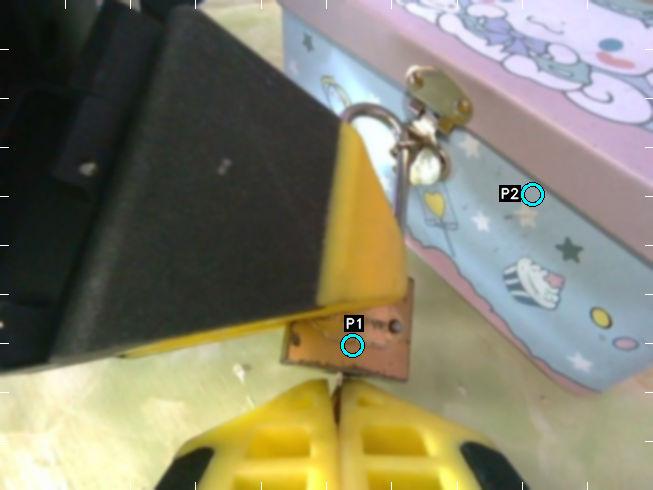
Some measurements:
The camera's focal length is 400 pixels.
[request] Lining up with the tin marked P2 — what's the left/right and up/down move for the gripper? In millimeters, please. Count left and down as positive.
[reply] -50, -42
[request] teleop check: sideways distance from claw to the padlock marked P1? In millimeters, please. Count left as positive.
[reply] -3
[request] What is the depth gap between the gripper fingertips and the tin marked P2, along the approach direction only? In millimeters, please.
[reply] 28
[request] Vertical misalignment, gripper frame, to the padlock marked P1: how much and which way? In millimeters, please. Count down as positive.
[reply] -14
